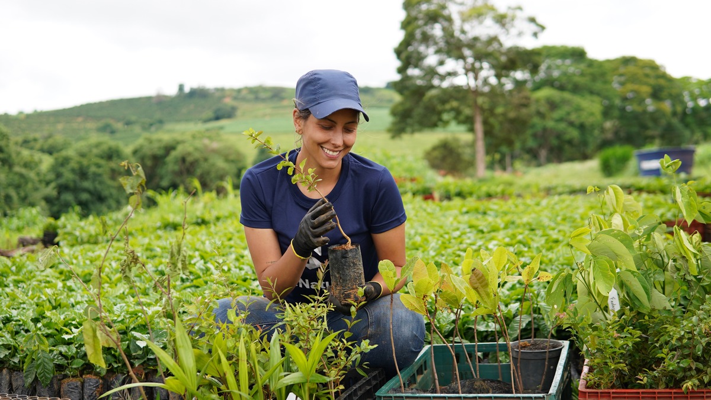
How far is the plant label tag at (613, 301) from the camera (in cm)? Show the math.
Endpoints: (612, 287), (616, 311)
Actual span ≈ 7.3 cm
Apparent span = √((616 − 612)² + (311 − 287)²) = 24 px
Focal length ≈ 590 px
Depth = focal length × actual span ÷ apparent span = 590 × 7.3 ÷ 24 = 179.5 cm
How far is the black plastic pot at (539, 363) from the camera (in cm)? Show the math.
Endpoints: (541, 338), (541, 392)
Actual span ≈ 18.1 cm
Apparent span = 392 − 338 = 54 px
Depth = focal length × actual span ÷ apparent span = 590 × 18.1 ÷ 54 = 197.8 cm
